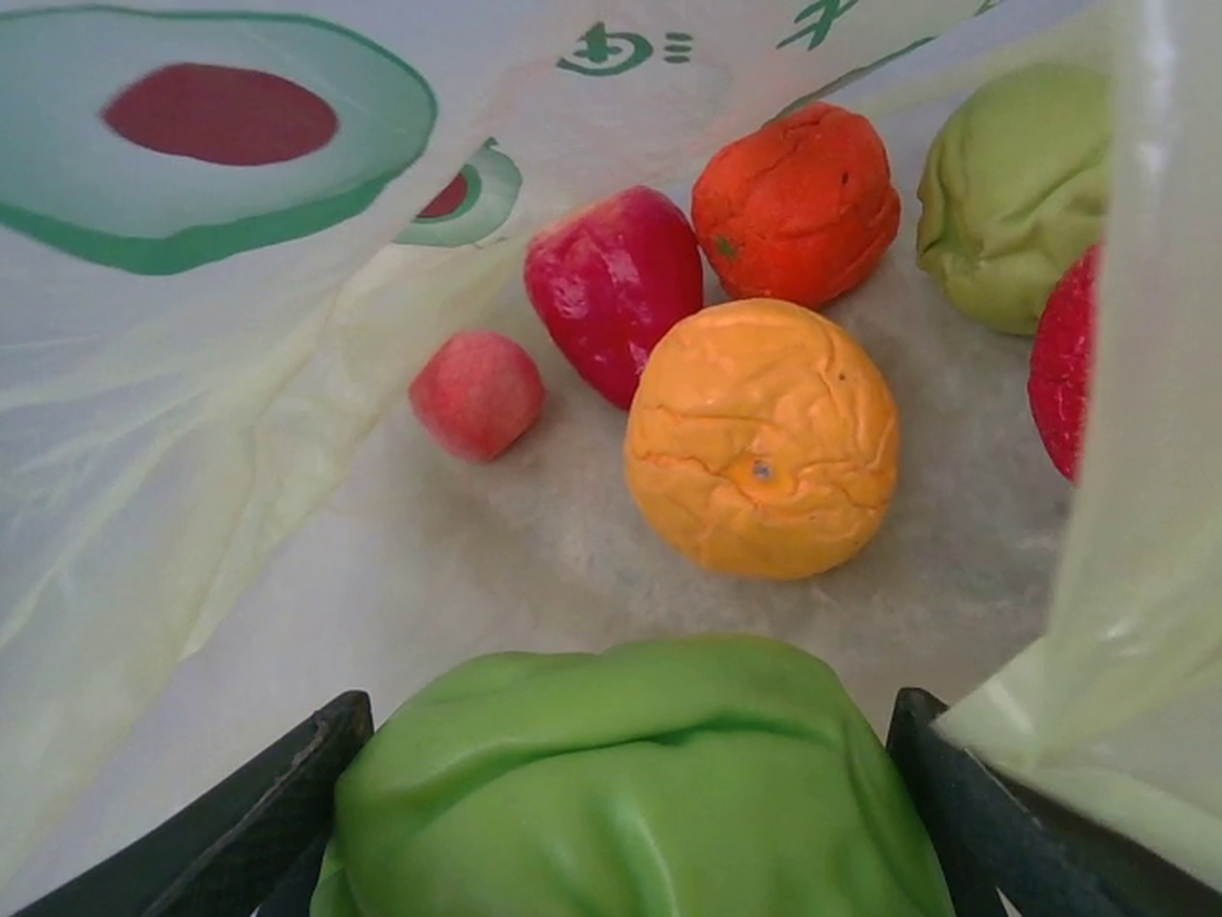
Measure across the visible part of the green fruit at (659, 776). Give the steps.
True size ~ 6.2 cm
Edges: (342, 776), (898, 776)
Apparent size = 898 - 342 = 556 px
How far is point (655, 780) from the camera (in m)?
0.064
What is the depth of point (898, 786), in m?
0.084
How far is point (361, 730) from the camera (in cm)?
8.9
